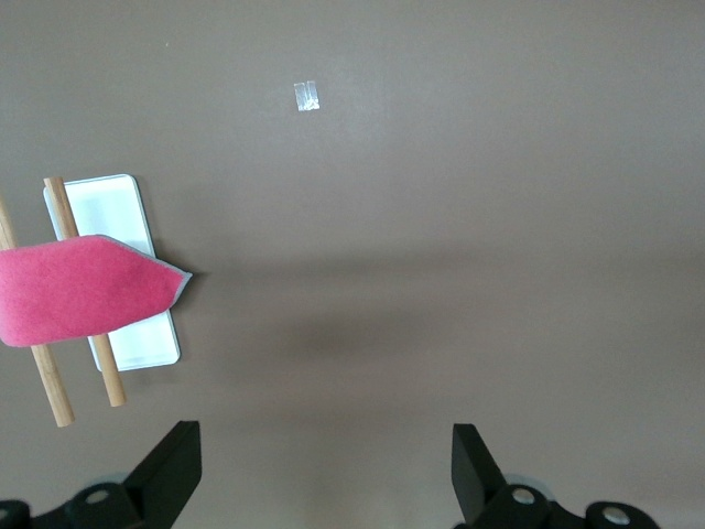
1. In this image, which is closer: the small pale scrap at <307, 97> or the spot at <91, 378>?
the small pale scrap at <307, 97>
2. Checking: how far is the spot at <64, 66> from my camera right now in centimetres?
47.0 cm
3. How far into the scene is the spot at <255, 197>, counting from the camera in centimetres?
50.8 cm
